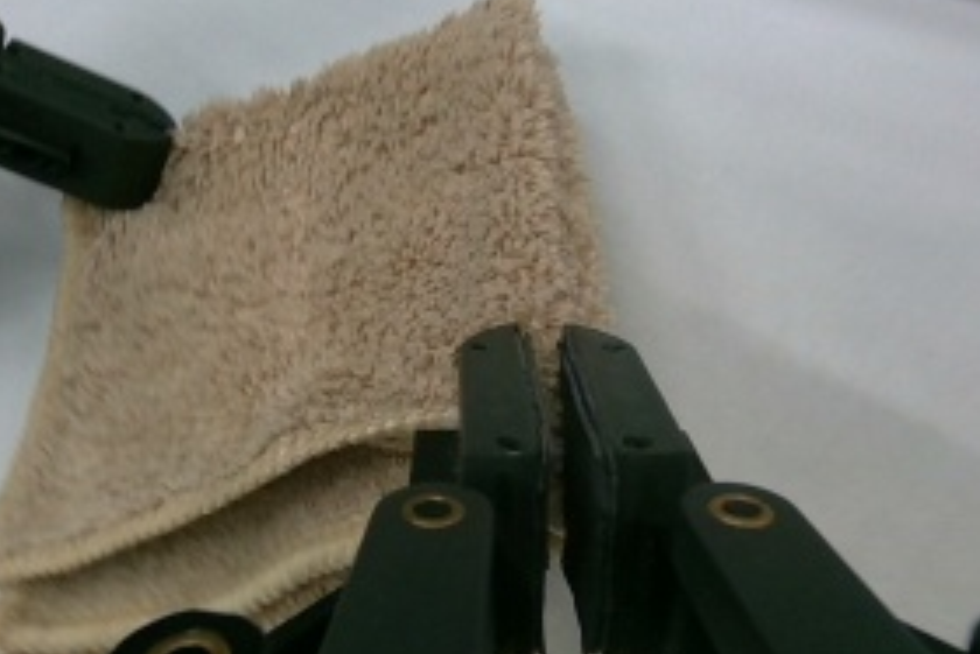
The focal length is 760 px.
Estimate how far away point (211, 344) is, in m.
0.169
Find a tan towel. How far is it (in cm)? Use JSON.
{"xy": [365, 225], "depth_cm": 17.1}
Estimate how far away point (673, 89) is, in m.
0.185
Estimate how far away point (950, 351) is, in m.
0.135
